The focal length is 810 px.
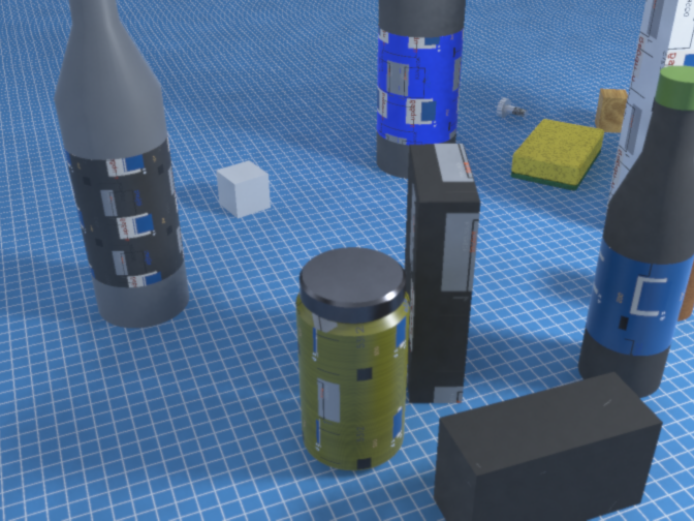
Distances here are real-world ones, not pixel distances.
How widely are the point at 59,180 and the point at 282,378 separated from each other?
423 millimetres

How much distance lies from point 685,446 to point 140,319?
415 mm

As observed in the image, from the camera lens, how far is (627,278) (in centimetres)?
53.3

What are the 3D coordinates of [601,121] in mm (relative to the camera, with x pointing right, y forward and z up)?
(307, 974, 167)

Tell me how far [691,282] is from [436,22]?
1.129 ft

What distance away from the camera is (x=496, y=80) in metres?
1.14

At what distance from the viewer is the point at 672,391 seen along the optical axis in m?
0.59

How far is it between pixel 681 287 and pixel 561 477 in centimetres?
16.5

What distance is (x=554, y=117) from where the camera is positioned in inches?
40.18

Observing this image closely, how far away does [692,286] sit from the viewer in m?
0.64

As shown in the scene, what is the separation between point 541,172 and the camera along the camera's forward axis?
0.86m

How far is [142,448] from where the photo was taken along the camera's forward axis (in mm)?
543

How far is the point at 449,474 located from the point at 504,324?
0.21 m

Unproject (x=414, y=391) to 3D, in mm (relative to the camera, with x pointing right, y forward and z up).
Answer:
(48, 571, -92)

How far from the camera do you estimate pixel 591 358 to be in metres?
0.58

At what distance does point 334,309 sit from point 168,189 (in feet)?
0.74

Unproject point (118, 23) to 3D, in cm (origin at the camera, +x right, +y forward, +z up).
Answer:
(-15.8, 55.8, 16.4)

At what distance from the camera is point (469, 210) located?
0.49 m
